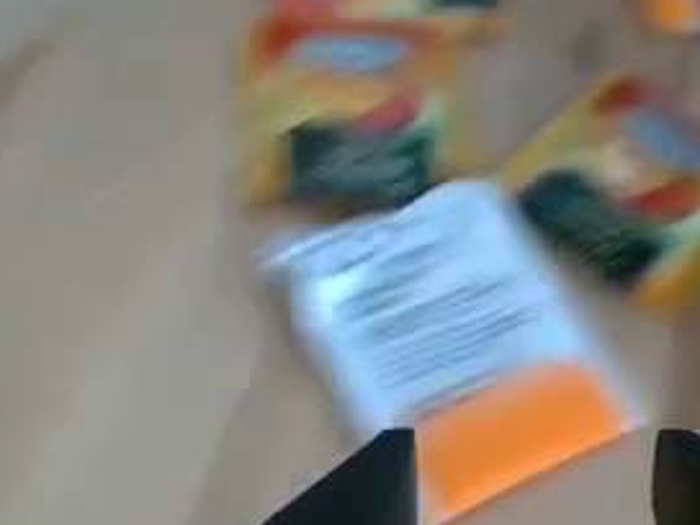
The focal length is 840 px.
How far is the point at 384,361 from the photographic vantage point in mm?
200

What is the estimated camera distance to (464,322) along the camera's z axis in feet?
0.687

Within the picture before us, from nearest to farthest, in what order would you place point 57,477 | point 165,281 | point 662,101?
point 57,477
point 165,281
point 662,101

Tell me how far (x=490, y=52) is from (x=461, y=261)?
0.305 feet

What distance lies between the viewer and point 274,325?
0.676 ft

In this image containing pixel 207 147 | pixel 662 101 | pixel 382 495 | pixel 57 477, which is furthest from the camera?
pixel 662 101

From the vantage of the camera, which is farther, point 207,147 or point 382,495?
point 207,147

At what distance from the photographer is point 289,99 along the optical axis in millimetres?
254

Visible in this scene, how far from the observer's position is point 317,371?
0.199 meters

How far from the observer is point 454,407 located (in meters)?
0.194

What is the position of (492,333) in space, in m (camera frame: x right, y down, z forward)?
(0.036, 0.018, 0.208)

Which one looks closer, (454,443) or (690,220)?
(454,443)

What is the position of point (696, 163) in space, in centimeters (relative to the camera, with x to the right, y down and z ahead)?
(11.2, -3.2, 25.9)

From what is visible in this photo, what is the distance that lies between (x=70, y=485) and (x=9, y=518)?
0.013 metres

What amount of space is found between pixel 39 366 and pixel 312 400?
60 millimetres

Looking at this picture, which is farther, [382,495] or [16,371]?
[16,371]

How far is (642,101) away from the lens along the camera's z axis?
27.5 cm

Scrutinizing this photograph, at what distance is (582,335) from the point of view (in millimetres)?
211

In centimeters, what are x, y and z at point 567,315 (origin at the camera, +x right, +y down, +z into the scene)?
(5.7, 1.4, 21.4)

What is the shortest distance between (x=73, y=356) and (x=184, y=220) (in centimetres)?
4.6

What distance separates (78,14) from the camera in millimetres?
266

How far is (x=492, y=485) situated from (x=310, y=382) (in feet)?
0.160

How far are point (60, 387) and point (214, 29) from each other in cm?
12.9
